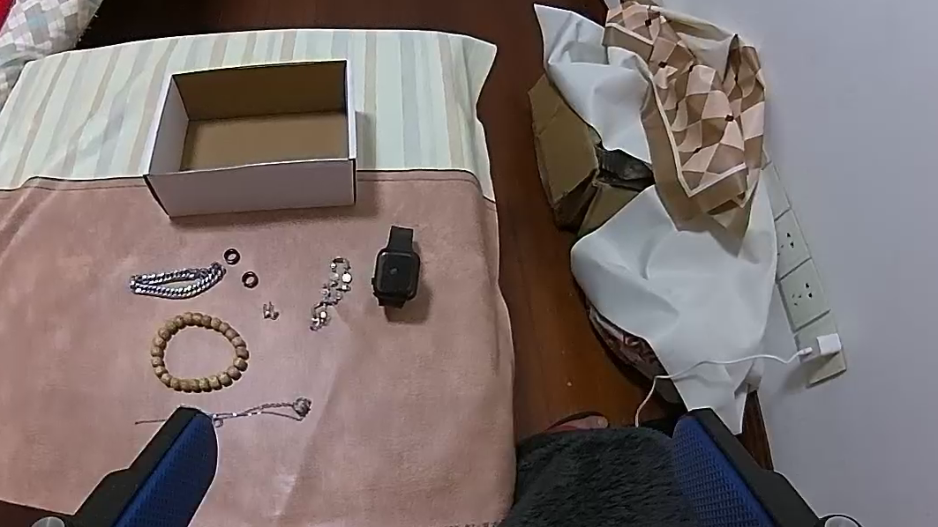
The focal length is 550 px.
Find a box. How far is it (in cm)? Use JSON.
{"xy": [254, 137], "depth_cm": 51.4}
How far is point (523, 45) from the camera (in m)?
1.294
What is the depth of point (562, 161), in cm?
94.5
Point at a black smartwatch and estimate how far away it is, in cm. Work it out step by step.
Pixel: (396, 264)
Edges: (393, 307), (400, 228)
Apparent size = √((400 - 393)² + (307 - 228)²) = 79 px
True size ≈ 6.6 cm
Depth = focal length · true size / apparent size = 550 · 6.6 / 79 = 45.9 cm
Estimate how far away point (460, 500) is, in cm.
38.9
